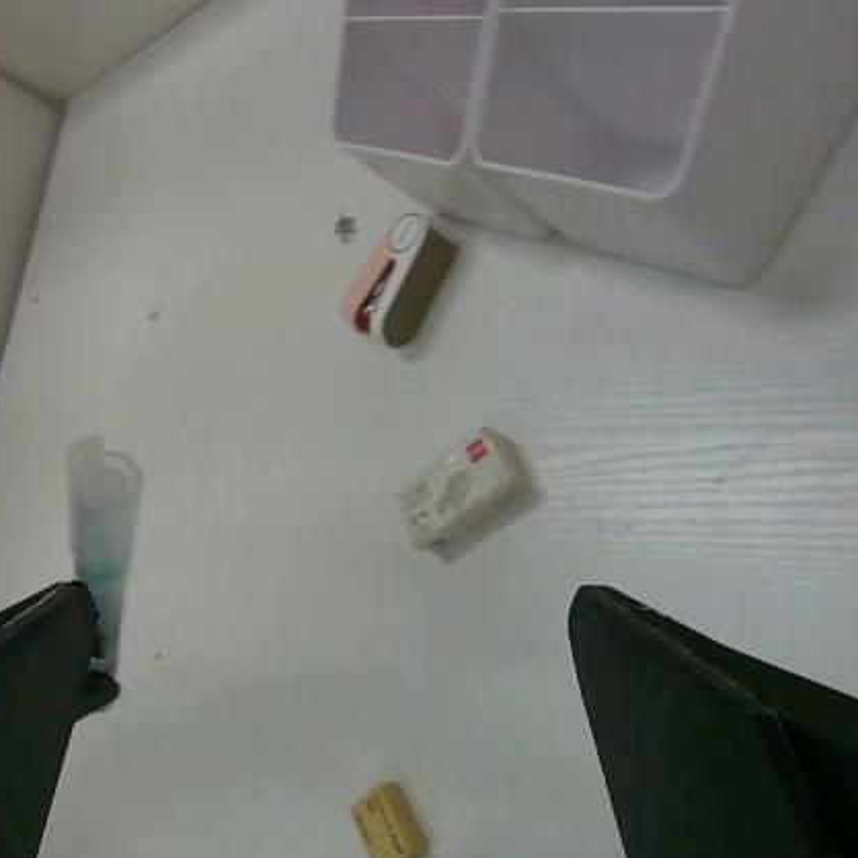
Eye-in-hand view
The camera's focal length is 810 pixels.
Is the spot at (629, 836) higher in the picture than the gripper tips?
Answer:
no
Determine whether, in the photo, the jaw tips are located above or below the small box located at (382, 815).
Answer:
above
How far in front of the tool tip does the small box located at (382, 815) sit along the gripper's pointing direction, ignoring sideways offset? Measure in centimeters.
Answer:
3.4
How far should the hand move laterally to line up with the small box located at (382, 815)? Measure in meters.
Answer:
0.023 right
